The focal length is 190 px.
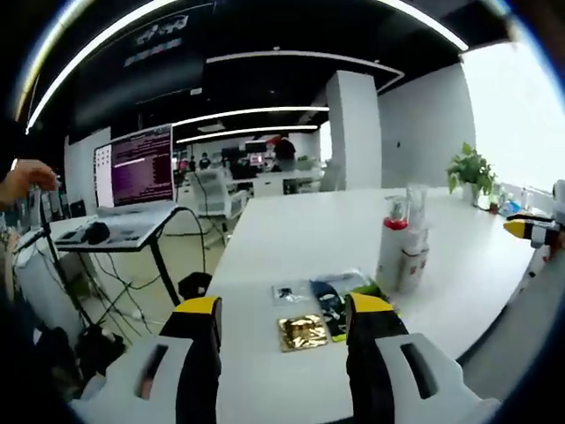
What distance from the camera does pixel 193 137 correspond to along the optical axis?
431.6 centimetres

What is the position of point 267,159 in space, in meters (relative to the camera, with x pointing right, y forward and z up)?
(-0.436, 4.249, 1.230)

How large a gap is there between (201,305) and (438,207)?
1.071 meters

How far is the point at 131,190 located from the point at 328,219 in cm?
69.8

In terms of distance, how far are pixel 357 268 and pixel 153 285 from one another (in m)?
1.874

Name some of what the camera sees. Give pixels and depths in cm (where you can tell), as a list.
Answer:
- red band [395, 224]
- potted plant [470, 168]
- lit monitor [137, 168]: 41.8 cm
- gold sachet [303, 331]: 22.6 cm
- white table [291, 230]: 62.1 cm
- taller clear-capped bottle [414, 243]

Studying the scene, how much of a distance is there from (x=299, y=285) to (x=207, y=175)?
1.747 metres

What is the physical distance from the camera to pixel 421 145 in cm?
236.7

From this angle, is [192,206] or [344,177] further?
[344,177]

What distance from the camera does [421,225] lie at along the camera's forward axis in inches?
9.86

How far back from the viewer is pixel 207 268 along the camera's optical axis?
5.775ft

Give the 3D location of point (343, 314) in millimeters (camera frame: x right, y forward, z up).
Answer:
(89, 245, -157)

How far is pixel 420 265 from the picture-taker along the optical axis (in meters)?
0.249

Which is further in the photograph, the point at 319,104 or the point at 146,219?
the point at 319,104

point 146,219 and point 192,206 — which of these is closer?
point 146,219

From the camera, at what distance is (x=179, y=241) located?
235.2 cm

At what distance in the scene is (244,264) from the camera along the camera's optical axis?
42.2cm

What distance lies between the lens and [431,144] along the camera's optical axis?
215.0cm
